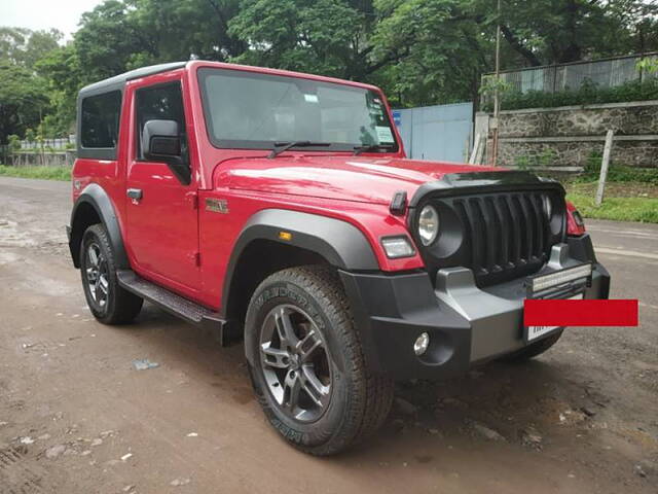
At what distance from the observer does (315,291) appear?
2416 mm

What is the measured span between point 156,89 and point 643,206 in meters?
11.1

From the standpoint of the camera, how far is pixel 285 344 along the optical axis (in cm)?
267

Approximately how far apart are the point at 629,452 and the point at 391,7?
1848cm

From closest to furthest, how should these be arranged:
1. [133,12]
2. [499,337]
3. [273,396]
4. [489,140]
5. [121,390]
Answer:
[499,337] < [273,396] < [121,390] < [489,140] < [133,12]

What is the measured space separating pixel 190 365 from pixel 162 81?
1.86 meters

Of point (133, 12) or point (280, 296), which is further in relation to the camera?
point (133, 12)

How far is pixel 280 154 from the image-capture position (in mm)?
3373

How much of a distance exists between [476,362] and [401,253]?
1.79 ft

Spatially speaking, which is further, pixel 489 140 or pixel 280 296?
pixel 489 140

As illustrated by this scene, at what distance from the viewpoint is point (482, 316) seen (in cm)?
223

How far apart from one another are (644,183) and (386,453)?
1429cm

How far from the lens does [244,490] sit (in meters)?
2.33

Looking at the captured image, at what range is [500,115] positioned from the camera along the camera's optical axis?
17453 mm

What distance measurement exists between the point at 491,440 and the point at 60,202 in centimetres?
1467

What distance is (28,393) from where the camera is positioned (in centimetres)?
327

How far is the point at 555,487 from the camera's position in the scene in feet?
7.68

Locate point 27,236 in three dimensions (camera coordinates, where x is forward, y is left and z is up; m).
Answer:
(9.23, 5.03, 0.18)

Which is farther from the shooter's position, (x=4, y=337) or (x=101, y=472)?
(x=4, y=337)

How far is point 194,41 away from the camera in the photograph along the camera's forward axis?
25984mm

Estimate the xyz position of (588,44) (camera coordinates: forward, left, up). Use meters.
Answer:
(17.94, -8.42, 6.55)

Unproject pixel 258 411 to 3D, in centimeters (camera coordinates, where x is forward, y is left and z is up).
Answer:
(304, 39, -90)

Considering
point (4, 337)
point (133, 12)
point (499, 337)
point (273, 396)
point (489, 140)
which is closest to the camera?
point (499, 337)
